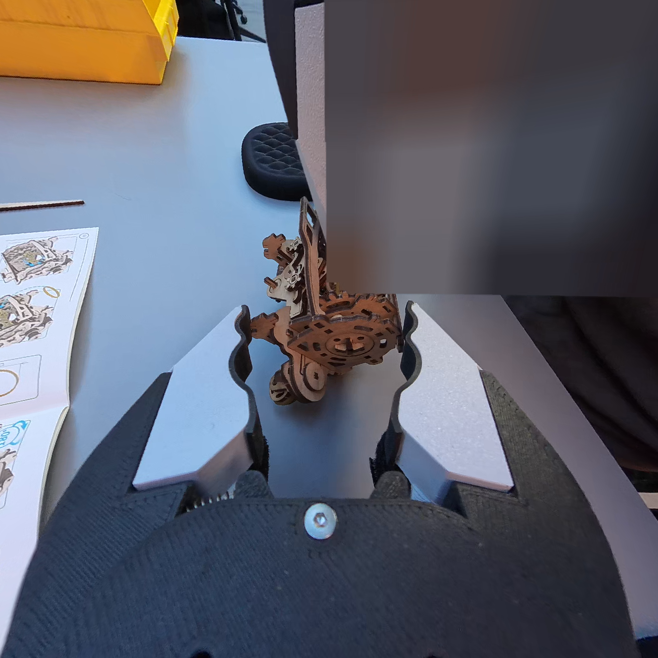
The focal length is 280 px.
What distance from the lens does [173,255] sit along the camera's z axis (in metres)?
0.220

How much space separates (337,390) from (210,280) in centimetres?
12.7

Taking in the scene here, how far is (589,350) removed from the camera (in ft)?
0.777

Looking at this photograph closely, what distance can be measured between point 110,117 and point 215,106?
0.399ft

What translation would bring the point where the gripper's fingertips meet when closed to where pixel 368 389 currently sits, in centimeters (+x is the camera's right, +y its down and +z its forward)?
(2.6, 5.4, 2.6)

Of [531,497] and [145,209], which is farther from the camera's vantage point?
[145,209]

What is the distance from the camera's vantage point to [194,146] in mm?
306

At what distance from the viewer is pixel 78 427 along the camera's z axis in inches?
5.85

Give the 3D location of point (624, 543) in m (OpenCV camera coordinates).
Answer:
(0.159, 0.115, 0.148)

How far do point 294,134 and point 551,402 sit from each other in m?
0.224

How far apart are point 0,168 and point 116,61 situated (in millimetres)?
212

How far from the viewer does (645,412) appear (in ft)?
0.694

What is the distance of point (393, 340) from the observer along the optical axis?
0.431ft

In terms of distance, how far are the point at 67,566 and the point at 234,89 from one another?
522 millimetres

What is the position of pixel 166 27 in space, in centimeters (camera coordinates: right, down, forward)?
(-21.2, -39.3, 35.9)

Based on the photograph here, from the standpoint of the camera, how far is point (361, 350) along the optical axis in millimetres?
138

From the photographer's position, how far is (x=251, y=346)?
7.29 inches

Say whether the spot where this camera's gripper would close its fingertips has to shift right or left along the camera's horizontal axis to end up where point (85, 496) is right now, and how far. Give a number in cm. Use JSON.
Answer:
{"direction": "left", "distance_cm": 5.1}

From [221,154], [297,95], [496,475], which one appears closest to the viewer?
[496,475]

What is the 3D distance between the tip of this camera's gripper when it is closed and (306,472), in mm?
93

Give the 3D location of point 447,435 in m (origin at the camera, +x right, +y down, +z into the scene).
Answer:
(0.030, 0.027, 0.069)

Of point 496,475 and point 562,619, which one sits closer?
point 562,619

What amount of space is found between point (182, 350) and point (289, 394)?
8.3 cm

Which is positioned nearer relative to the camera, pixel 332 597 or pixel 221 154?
pixel 332 597

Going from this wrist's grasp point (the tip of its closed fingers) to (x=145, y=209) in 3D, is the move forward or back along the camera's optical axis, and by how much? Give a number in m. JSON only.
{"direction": "forward", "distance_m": 0.091}

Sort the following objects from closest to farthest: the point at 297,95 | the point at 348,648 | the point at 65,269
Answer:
1. the point at 348,648
2. the point at 297,95
3. the point at 65,269

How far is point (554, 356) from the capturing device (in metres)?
0.258
